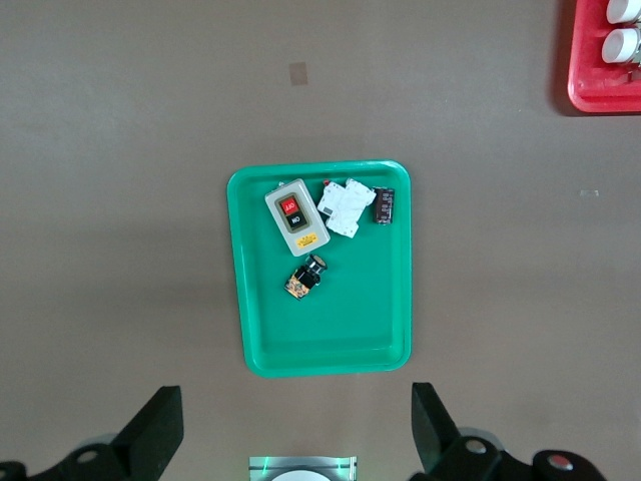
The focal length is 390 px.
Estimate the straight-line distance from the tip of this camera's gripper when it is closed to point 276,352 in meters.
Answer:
0.495

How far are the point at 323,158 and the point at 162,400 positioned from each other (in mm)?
480

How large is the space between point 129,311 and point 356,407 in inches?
16.19

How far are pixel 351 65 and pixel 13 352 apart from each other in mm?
703

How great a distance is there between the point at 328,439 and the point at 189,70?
638 mm

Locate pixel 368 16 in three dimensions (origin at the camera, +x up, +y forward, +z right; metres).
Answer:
(0.316, 0.534, 0.061)

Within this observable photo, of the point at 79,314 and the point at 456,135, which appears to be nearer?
the point at 456,135

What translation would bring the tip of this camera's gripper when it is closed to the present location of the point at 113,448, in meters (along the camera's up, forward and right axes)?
(0.004, -0.054, -0.050)

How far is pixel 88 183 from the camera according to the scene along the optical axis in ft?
1.888

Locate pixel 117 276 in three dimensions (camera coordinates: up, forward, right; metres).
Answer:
(-0.049, 0.608, -0.325)

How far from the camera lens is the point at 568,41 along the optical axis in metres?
0.547

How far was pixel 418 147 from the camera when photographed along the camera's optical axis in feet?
1.888

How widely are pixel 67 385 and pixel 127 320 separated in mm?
164

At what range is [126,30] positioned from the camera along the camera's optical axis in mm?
530

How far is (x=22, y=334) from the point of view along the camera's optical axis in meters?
0.627

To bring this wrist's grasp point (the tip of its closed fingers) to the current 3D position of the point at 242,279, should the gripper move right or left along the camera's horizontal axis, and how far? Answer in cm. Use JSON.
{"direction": "left", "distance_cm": 11.2}

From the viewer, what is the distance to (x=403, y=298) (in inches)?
24.12

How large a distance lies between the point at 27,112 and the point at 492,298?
2.482 ft

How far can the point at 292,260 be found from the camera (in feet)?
1.988

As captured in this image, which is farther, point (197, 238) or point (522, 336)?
point (522, 336)

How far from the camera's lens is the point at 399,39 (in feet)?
1.776

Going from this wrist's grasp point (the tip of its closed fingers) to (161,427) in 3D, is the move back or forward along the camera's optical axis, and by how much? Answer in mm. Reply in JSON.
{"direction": "back", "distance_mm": 33}

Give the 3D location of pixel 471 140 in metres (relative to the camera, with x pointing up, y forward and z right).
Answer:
(0.155, 0.575, 0.219)

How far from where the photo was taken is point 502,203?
59.8cm
